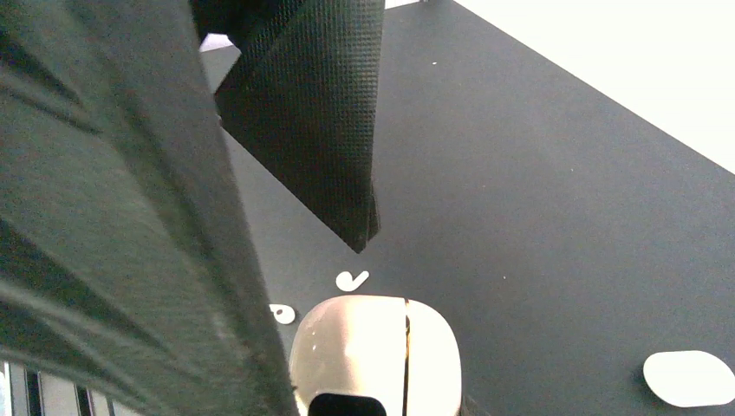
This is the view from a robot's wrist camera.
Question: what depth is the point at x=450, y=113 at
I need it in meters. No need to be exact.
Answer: 0.52 meters.

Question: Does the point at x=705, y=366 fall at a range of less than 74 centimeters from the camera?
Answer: Yes.

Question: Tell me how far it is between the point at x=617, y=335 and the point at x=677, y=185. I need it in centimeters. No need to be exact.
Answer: 25 centimeters.

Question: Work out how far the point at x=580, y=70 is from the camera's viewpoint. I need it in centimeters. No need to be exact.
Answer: 60 centimeters.

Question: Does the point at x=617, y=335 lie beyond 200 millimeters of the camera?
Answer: Yes.

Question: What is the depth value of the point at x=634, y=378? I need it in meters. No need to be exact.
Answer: 0.31 meters.

